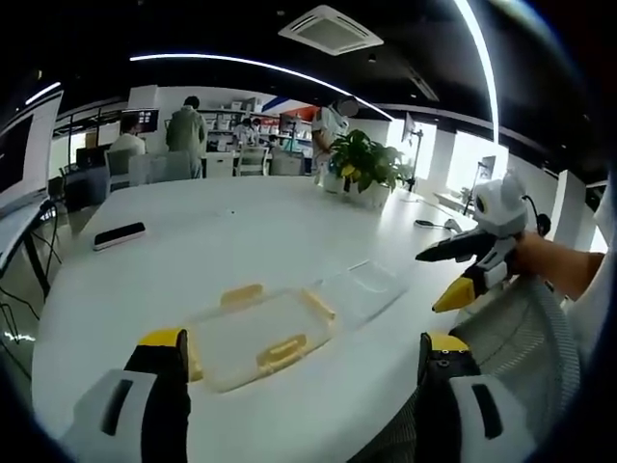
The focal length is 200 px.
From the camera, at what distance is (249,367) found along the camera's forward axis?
0.182 m

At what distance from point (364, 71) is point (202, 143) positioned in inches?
158.88

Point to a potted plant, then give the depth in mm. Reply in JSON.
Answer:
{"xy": [362, 165], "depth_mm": 798}

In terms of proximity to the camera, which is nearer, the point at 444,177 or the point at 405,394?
the point at 405,394

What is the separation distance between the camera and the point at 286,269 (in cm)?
36.3

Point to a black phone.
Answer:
[119, 235]

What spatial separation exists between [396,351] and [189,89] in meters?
5.956

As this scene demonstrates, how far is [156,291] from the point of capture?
9.56 inches

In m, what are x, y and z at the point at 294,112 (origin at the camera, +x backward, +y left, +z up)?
(-5.351, 0.340, 3.823)

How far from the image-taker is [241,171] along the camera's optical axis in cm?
313.0

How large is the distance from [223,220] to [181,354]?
49.0 centimetres

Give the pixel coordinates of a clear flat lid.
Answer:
(258,336)

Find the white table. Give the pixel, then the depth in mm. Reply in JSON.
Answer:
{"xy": [193, 261], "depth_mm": 330}

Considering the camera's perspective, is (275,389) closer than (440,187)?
Yes

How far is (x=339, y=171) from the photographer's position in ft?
3.216

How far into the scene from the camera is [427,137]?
4.272 m

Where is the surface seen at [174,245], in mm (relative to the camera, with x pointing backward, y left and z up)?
(-365, 276, -15)

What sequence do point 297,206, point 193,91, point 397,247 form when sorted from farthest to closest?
point 193,91 → point 297,206 → point 397,247

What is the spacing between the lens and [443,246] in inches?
10.43

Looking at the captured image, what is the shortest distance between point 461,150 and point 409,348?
5.654 meters

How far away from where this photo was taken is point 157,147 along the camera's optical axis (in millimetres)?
2747
